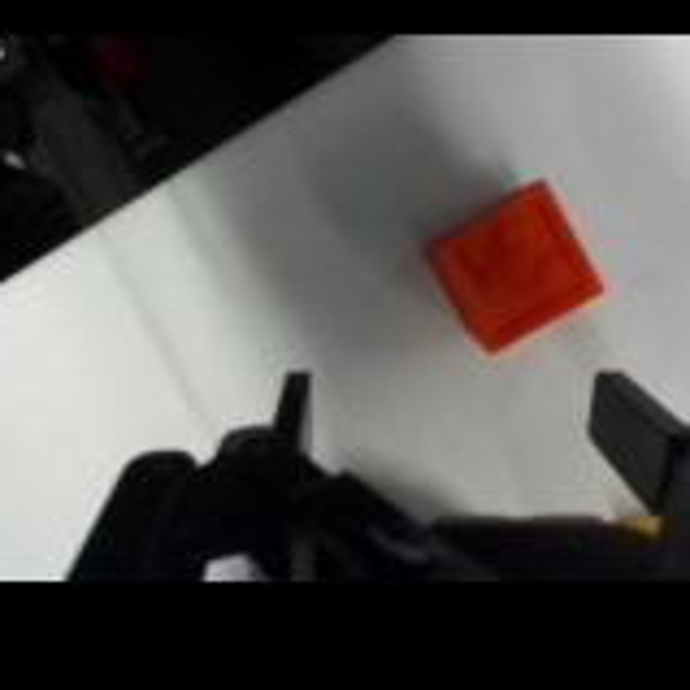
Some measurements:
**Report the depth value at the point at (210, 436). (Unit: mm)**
About 297 mm from the camera.

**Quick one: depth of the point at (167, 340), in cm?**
Somewhere near 29.0 cm.

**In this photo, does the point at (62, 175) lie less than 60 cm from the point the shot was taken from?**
No.

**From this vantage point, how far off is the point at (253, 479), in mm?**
Its depth is about 103 mm.

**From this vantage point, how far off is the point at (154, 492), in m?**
That's 0.097 m.

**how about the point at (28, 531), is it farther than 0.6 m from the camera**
No.

